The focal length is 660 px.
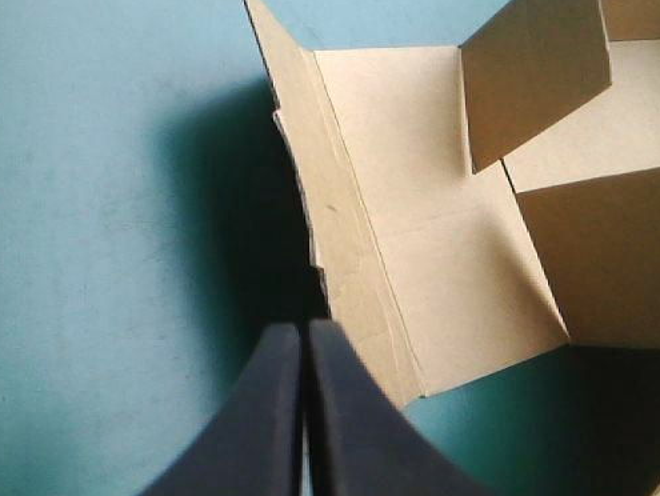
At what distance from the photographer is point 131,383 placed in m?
0.246

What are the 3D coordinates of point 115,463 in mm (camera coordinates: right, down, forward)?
(-75, 75, 236)

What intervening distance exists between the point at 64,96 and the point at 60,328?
0.095 m

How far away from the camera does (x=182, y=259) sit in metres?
0.268

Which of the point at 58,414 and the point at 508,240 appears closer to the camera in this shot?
the point at 58,414

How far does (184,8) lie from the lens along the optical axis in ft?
0.990

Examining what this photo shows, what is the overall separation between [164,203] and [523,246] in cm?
17.8

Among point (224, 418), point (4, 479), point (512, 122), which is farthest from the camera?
point (512, 122)

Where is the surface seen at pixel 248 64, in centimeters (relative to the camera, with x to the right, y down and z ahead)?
(-3.9, -8.8, 31.0)

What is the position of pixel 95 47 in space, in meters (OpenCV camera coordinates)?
(-0.101, -0.086, 0.275)

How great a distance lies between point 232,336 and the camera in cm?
26.9

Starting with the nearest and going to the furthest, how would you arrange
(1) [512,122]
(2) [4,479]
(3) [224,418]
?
(3) [224,418], (2) [4,479], (1) [512,122]

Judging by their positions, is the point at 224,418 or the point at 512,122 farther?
the point at 512,122

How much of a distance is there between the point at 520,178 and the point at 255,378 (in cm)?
27.7

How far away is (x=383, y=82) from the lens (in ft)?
1.027

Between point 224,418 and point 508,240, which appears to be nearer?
point 224,418

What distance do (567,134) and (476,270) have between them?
0.108m

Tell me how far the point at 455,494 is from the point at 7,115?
24.0 centimetres

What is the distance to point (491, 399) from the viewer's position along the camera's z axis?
320mm

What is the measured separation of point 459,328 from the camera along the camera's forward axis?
310 millimetres

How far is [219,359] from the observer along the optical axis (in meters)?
0.264

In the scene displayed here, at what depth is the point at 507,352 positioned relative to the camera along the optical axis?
1.058ft

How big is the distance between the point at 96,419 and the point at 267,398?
169mm
